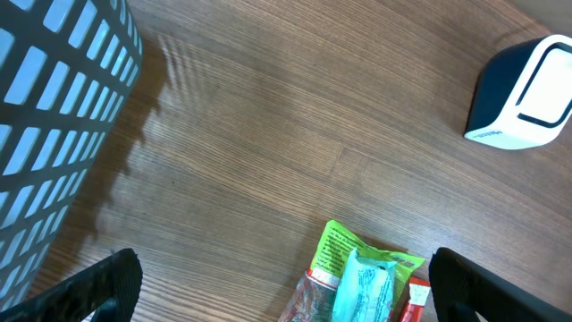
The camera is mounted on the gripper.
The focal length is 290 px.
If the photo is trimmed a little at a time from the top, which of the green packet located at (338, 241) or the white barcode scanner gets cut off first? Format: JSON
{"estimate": "the white barcode scanner"}
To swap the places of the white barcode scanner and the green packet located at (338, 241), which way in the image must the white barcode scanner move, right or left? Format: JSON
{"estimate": "left"}
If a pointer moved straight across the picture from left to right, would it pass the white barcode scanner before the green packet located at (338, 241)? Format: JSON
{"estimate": "no"}
